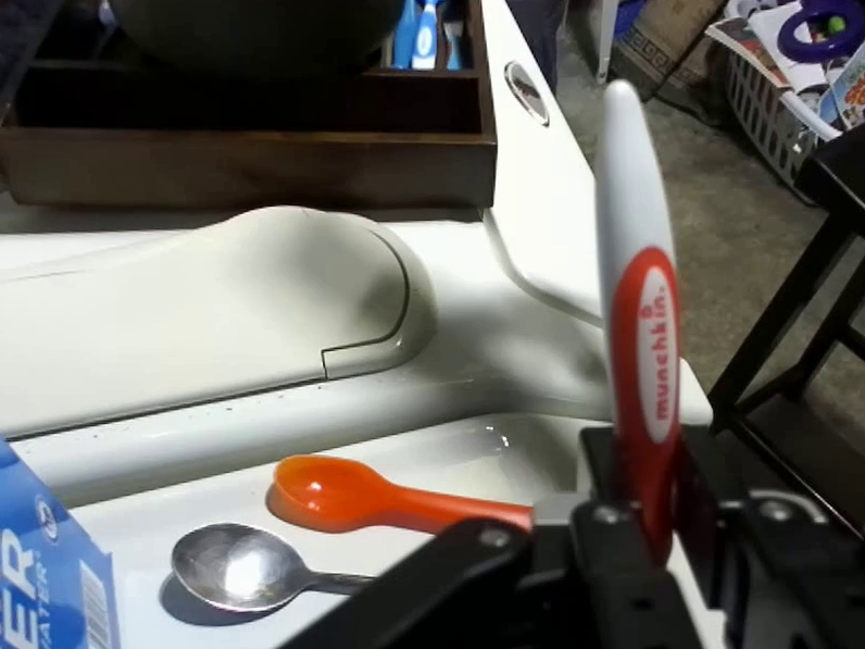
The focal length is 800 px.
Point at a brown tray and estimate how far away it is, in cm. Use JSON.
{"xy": [371, 139], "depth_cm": 47.7}
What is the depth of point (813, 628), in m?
0.094
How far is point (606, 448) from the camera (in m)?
0.155
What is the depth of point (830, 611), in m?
0.095
